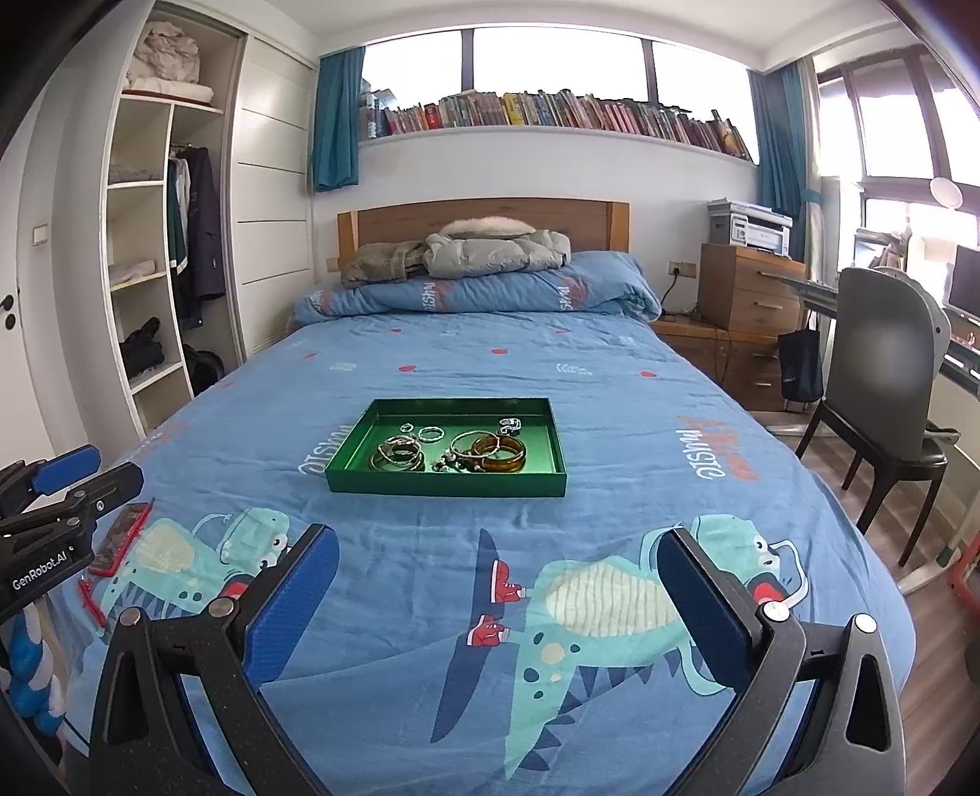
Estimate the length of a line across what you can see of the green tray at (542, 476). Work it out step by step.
Physical span ~ 31.3 cm
Opposite edges: (340, 447), (560, 447)
Span in the image = 560 - 340 = 220 px
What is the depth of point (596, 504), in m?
0.427
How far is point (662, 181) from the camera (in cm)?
160.9
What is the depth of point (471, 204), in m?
1.714
